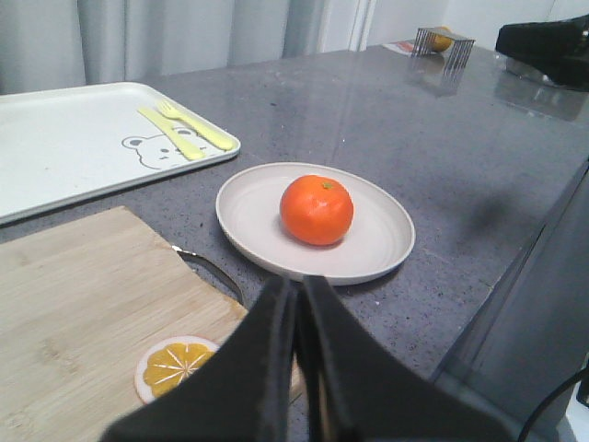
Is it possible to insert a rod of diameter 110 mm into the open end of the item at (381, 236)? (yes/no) yes
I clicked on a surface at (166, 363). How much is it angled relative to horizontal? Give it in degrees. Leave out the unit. 4
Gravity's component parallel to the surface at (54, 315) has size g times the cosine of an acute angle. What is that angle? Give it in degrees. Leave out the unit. 89
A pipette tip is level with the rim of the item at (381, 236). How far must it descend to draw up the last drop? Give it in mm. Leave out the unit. 24
